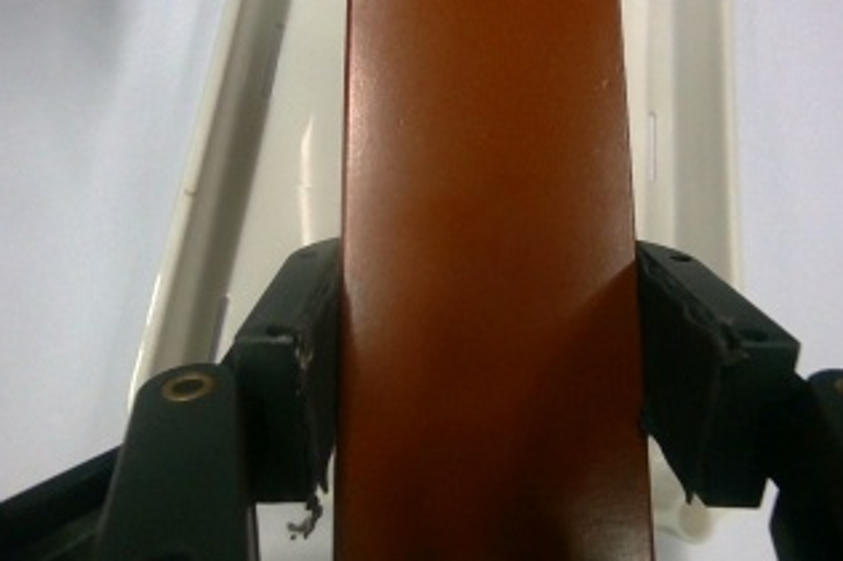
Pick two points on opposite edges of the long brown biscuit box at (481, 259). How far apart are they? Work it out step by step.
True size ≈ 4.6 cm
Edges: (345, 259), (633, 259)
Size in pixels = 633 − 345 = 288 px
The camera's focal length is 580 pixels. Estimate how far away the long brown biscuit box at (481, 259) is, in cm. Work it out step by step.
Distance = focal length × true size ÷ size in pixels = 580 × 4.6 ÷ 288 = 9.3 cm
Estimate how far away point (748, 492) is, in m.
0.075
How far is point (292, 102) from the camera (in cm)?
23.1
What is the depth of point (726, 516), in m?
0.240
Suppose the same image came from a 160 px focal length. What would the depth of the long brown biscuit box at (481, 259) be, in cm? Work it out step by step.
Distance = focal length × true size ÷ size in pixels = 160 × 4.6 ÷ 288 = 2.6 cm
